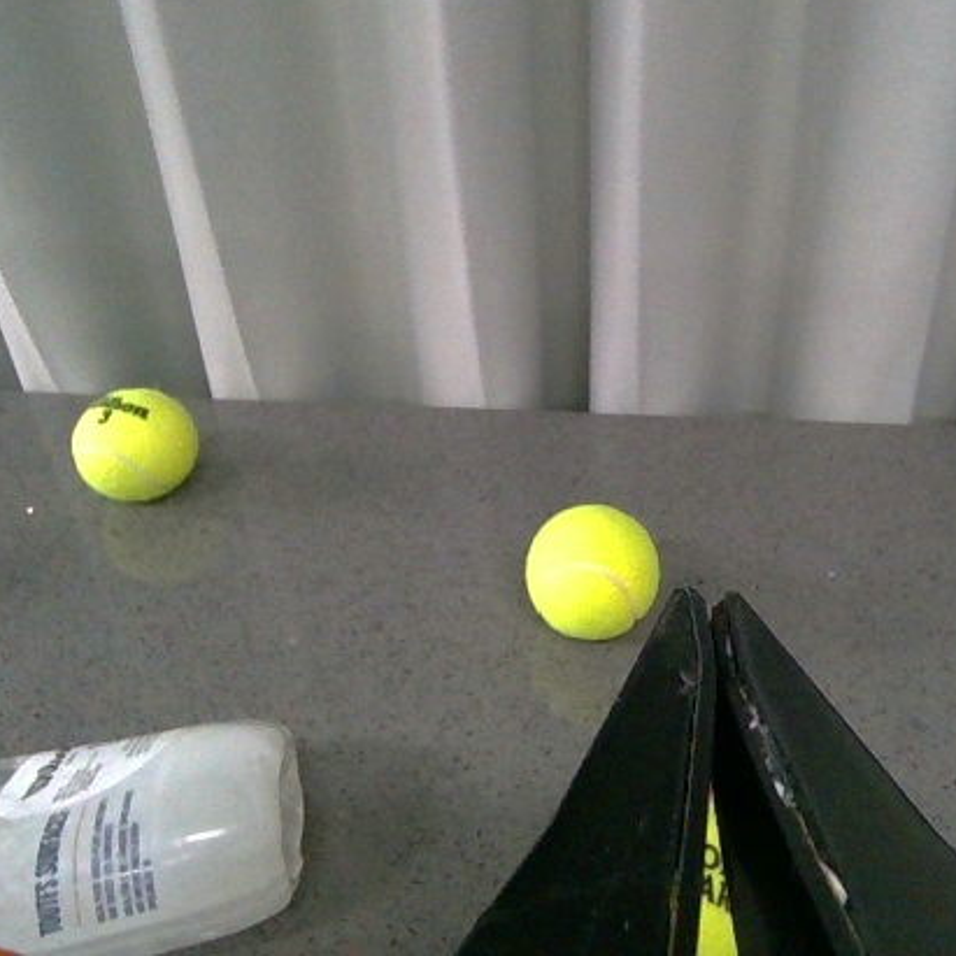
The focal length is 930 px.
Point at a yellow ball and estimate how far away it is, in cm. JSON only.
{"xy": [591, 561], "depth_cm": 44.6}
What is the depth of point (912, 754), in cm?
41.8
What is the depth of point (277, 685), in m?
0.446
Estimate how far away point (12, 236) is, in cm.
61.3
